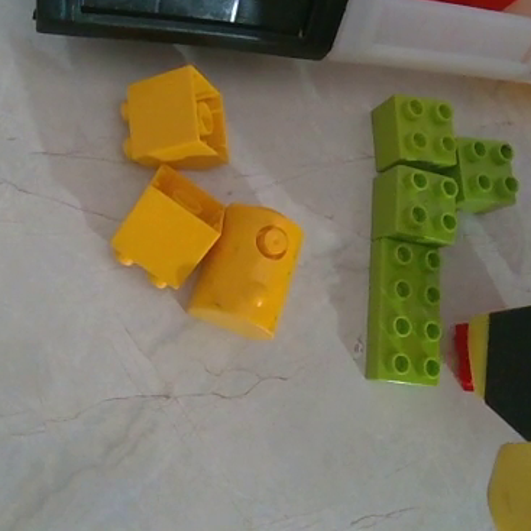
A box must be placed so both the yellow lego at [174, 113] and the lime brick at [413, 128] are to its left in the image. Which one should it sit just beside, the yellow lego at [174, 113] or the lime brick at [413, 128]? The lime brick.
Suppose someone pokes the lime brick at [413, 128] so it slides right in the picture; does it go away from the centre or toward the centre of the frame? Away from the centre.
